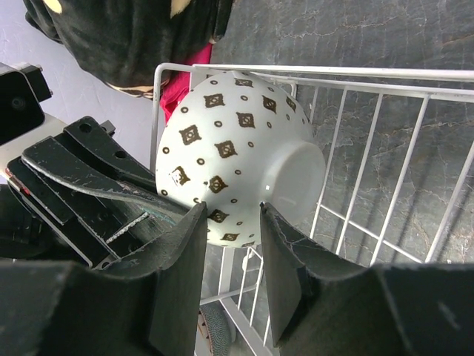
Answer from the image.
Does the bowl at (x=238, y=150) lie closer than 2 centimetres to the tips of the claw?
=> no
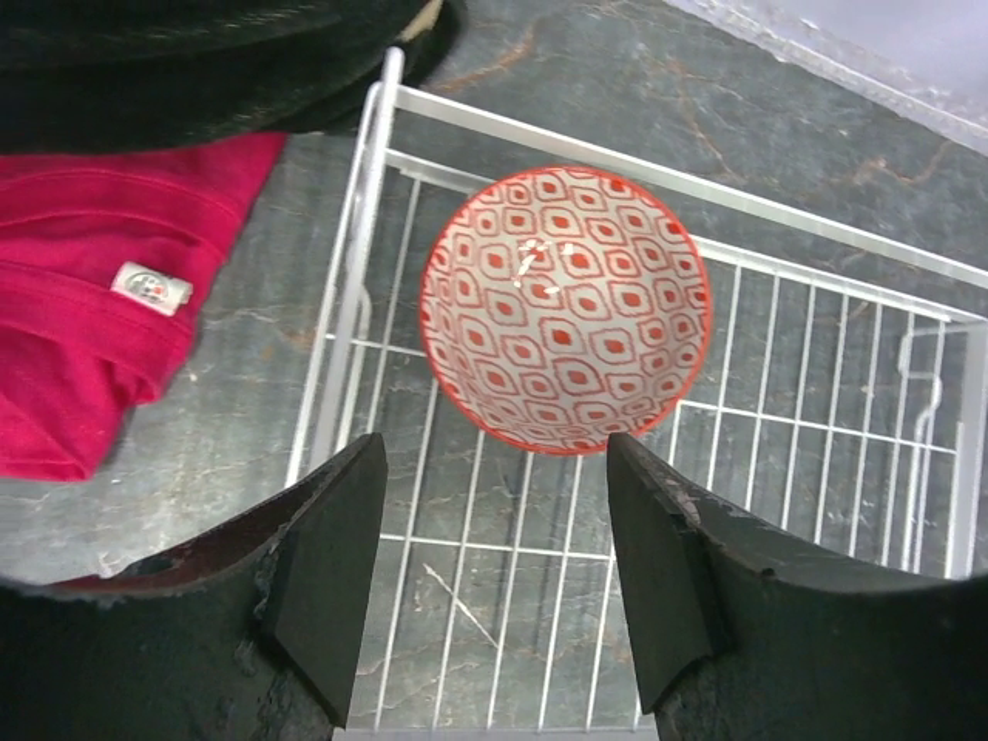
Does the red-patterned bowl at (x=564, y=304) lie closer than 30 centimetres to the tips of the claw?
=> yes
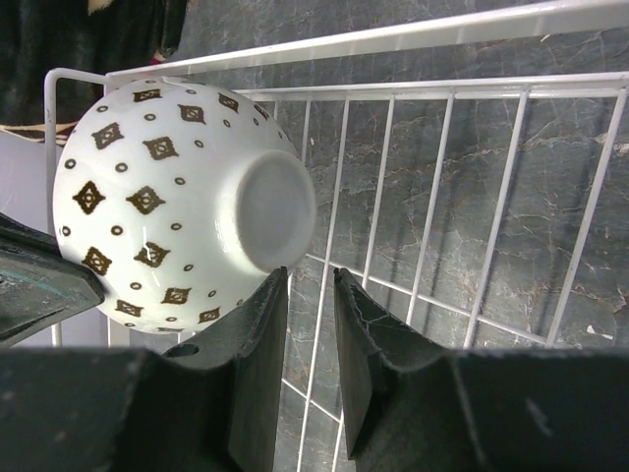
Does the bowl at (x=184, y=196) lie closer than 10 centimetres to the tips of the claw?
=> yes
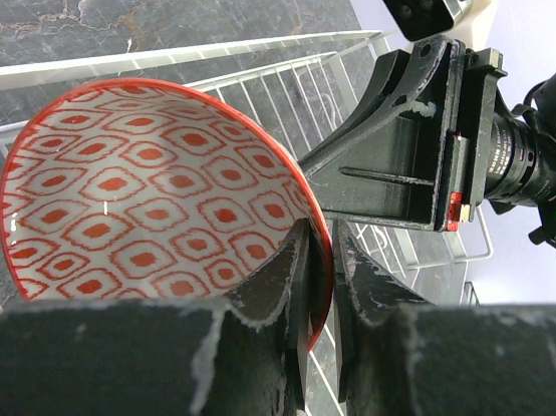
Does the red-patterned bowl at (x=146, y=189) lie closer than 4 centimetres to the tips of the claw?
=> no
